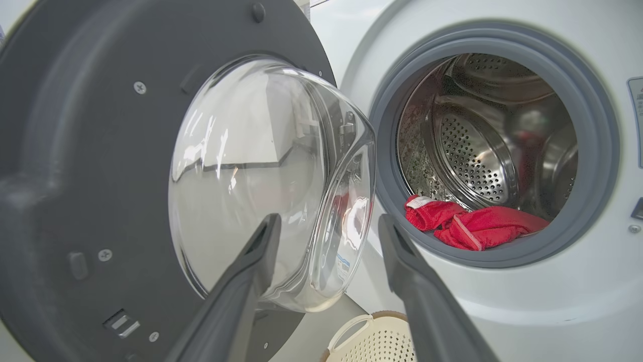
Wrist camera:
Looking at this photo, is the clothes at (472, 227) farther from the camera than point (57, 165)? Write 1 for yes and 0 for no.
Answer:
1
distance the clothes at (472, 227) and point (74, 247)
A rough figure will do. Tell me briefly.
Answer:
Estimated: 49 cm.
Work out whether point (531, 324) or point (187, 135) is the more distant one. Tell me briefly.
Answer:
Point (531, 324) is farther.
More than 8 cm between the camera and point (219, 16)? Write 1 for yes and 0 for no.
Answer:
1
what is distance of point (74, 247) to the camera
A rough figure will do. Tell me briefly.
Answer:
Close to 13 cm.
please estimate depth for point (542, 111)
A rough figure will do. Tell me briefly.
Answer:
Somewhere near 51 cm.
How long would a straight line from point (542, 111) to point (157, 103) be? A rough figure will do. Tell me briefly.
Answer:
Around 68 cm.
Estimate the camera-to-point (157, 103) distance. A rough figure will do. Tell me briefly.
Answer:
Maybe 16 cm.
